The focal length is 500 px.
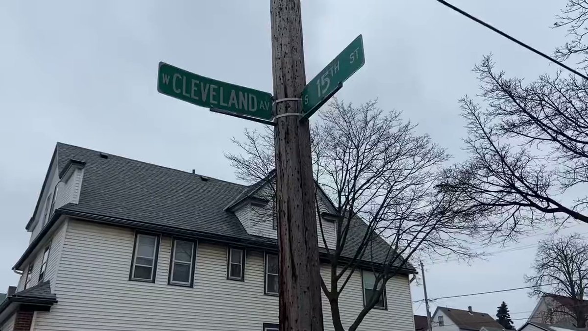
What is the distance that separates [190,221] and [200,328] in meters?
3.54

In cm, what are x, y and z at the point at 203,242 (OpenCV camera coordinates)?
(-308, 263, 1709)

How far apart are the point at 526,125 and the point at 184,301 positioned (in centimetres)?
1123

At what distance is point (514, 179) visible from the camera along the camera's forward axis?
1292 centimetres

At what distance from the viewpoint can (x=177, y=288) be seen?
631 inches

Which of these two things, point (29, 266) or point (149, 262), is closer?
point (149, 262)

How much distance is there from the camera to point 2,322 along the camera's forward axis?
53.7 ft

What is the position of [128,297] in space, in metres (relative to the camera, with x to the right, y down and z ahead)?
(-4.95, 3.96, 15.09)

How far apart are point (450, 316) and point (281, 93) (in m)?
56.6

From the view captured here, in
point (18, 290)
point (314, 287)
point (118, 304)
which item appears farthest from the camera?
point (18, 290)

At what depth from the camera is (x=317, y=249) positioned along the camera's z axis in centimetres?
371

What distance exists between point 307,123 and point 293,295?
1.46 metres

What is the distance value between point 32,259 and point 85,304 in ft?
20.2

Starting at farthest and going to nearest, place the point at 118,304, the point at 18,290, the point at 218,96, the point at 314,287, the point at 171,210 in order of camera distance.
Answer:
the point at 18,290 > the point at 171,210 > the point at 118,304 > the point at 218,96 > the point at 314,287

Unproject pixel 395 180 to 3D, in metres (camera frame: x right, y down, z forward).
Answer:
(3.01, 0.44, 15.01)

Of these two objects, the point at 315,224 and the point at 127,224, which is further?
the point at 127,224

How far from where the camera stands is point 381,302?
20812mm

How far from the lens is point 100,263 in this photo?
15.0m

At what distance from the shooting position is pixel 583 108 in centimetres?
1139

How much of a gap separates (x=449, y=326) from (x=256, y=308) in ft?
142

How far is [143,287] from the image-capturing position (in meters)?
15.5

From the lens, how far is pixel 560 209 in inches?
480
